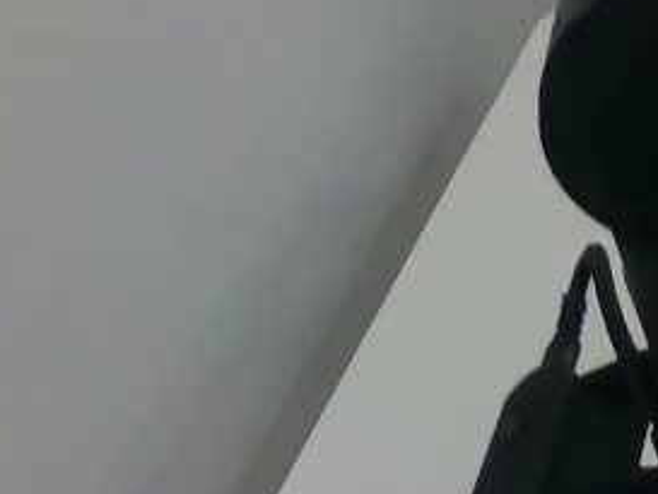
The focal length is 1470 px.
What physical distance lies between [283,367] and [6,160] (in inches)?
10.52

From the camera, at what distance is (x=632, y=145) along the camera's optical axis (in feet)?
0.96

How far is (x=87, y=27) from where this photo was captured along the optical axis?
0.81m

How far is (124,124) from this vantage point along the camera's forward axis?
2.766ft

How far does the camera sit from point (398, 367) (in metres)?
0.82

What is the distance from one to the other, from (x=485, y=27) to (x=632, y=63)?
885 millimetres

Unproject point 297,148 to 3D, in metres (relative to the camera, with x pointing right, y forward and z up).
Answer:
(-0.020, 0.971, 0.064)

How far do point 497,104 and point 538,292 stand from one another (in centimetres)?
17.4

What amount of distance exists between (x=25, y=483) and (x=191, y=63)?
258 mm

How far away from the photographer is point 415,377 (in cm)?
80.9

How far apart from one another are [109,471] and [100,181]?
0.540 ft

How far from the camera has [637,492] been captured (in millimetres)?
388

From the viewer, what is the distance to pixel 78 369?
829 mm

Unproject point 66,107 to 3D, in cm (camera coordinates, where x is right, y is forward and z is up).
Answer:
(-13.7, 80.7, 7.3)

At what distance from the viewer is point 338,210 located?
1.01 m

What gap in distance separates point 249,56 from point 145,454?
25.0cm

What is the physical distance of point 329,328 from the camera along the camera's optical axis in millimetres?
1013

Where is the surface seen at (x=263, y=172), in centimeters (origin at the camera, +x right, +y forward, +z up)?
(-4.1, 94.6, 4.7)
